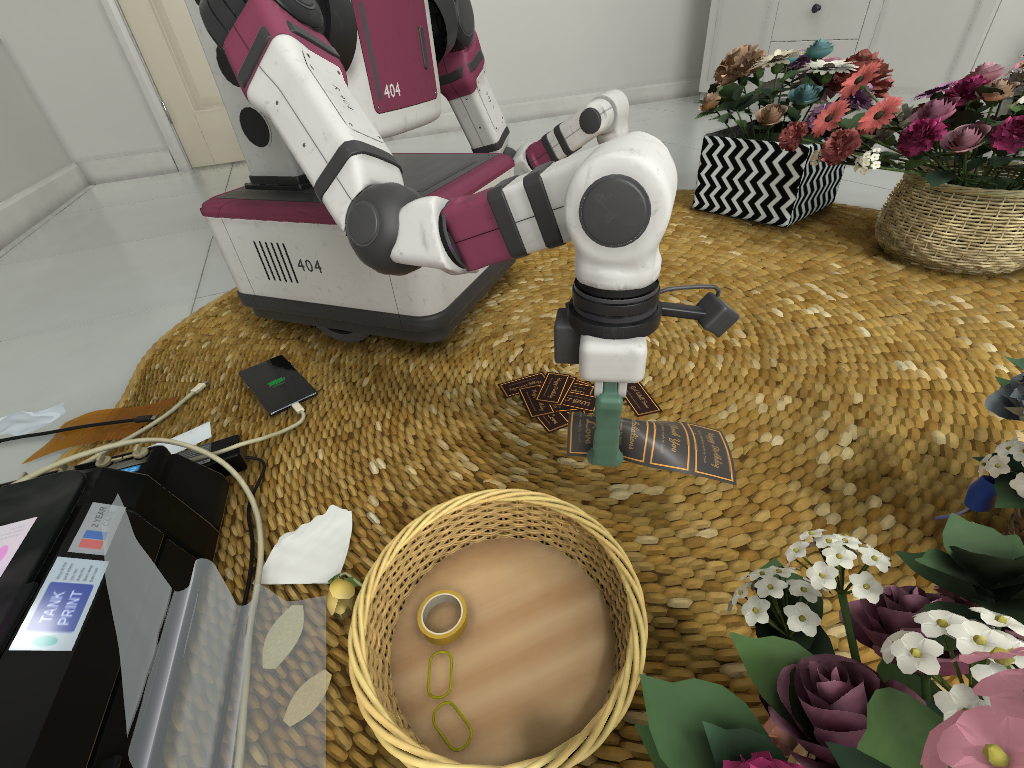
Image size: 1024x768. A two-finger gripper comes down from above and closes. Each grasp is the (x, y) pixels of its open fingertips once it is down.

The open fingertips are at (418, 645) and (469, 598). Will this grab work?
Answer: Yes

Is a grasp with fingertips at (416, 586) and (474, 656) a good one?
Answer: No

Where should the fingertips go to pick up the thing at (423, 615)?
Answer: [[427, 672], [457, 574]]

